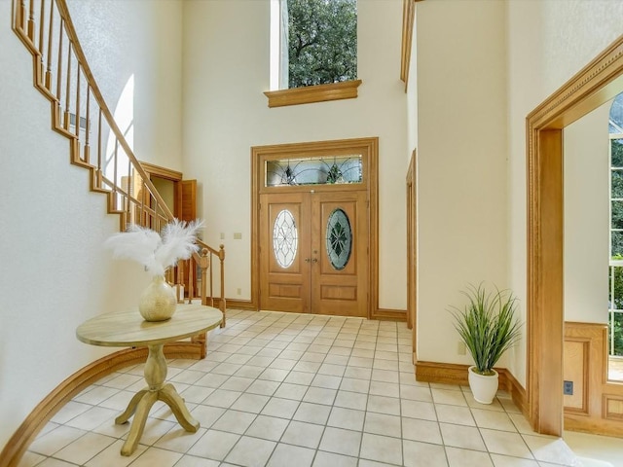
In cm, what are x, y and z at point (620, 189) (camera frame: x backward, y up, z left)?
(-316, 46, -321)

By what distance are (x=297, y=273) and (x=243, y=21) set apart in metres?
4.39

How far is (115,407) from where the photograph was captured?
7.32 ft

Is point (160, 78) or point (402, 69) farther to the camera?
point (160, 78)

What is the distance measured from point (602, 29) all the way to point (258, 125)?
14.5 feet

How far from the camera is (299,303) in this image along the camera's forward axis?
194 inches

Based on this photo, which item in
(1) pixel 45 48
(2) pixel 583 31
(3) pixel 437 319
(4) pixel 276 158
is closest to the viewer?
(2) pixel 583 31

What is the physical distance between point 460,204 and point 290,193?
291 centimetres

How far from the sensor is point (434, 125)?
2.63m

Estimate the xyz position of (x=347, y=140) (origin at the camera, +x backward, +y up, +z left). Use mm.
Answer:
(-4680, 1430, -546)

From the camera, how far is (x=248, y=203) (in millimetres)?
5152

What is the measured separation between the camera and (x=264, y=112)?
509 centimetres

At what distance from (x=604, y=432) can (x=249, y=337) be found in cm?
349

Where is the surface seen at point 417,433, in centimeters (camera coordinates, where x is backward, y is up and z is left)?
(-194, -128, -67)

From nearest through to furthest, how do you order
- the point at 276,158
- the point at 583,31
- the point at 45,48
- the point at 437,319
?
the point at 583,31 < the point at 437,319 < the point at 45,48 < the point at 276,158

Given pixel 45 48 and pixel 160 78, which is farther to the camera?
pixel 160 78

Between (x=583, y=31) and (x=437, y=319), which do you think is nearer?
(x=583, y=31)

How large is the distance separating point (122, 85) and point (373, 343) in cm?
489

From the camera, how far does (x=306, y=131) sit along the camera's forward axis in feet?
16.0

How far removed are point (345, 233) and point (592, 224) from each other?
2.87 meters

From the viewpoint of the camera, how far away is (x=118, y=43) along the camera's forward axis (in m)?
4.29

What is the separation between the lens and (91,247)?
2.52m

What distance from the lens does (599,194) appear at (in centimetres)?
246
